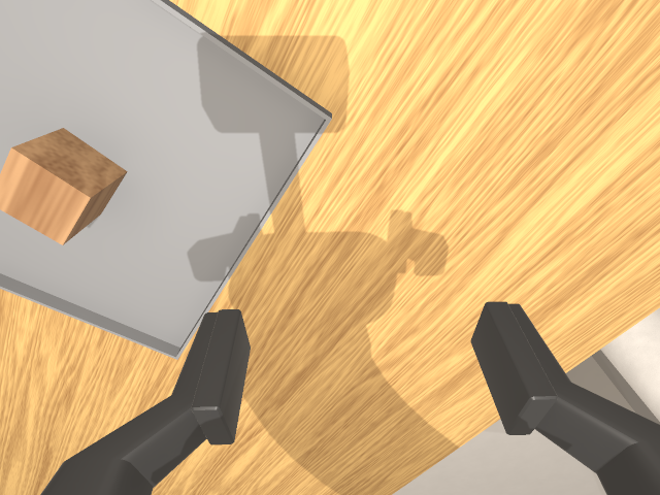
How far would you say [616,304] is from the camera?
26.7 centimetres

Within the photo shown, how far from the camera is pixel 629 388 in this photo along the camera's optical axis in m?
1.01

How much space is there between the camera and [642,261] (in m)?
0.25

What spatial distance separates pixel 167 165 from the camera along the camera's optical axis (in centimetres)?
21.1

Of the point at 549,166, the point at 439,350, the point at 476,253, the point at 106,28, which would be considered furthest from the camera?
the point at 439,350

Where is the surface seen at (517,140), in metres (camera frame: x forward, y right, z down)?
(0.204, 0.107, -0.061)

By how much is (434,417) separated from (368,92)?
299 millimetres

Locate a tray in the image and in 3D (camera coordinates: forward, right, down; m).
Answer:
[172,151], at (0.206, -0.090, -0.055)

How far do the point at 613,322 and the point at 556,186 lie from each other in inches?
5.41

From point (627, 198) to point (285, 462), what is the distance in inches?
15.32

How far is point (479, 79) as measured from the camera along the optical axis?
0.19m

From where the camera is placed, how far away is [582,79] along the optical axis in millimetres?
187

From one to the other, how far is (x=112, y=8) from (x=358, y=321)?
238 mm

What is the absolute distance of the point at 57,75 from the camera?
0.19 m

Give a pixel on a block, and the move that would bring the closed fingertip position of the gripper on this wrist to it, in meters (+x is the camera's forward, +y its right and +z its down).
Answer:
[57,184], offset (0.067, -0.144, -0.055)

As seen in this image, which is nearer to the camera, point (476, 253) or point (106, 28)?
point (106, 28)

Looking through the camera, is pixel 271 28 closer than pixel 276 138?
Yes

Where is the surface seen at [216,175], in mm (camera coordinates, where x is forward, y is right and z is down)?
(214, -68, -43)

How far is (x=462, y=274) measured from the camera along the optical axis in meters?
0.25
